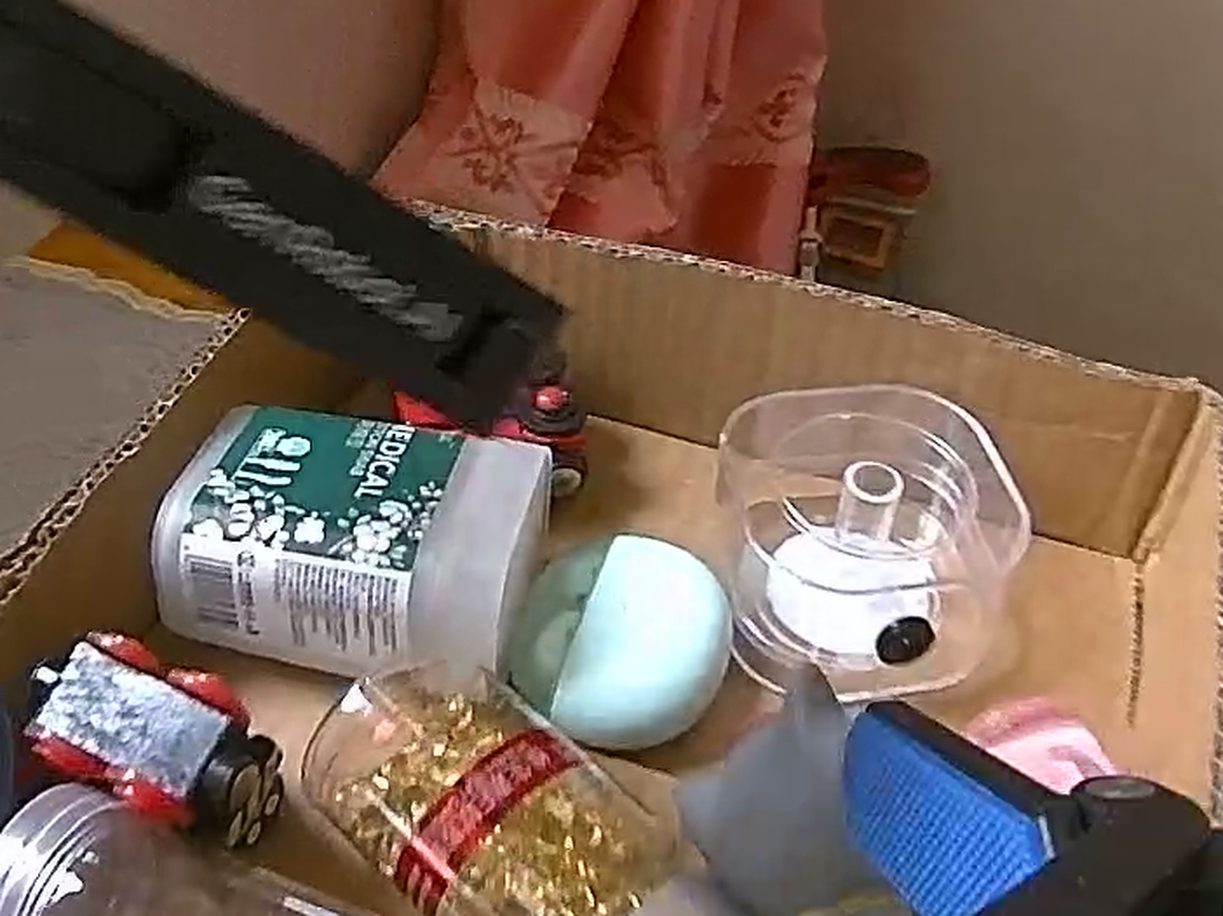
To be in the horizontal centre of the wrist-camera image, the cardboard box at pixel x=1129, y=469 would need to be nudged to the left.
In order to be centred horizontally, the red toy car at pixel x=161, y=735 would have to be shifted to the right.
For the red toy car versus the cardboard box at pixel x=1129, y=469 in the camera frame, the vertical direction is down.
